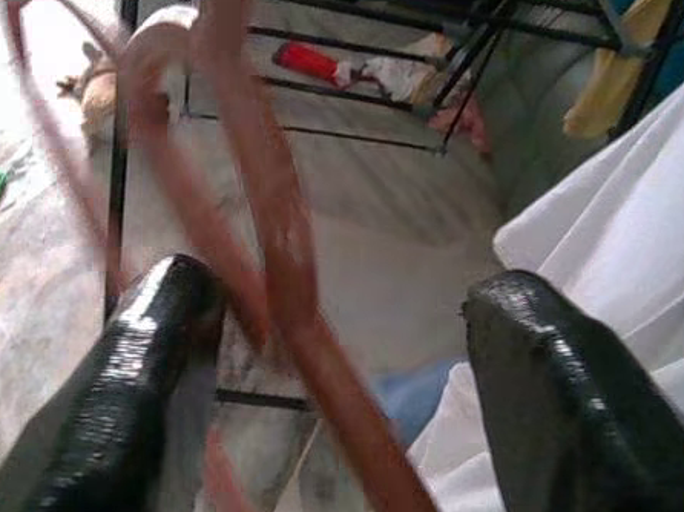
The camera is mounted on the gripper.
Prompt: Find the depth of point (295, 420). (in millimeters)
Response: 862 millimeters

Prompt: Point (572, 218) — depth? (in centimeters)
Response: 40.1 centimeters

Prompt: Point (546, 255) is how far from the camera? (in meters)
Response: 0.426 meters

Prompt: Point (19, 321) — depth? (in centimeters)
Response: 84.9 centimeters

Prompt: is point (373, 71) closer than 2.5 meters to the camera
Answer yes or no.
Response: Yes

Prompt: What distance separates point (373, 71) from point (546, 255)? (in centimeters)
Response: 104.0 centimeters

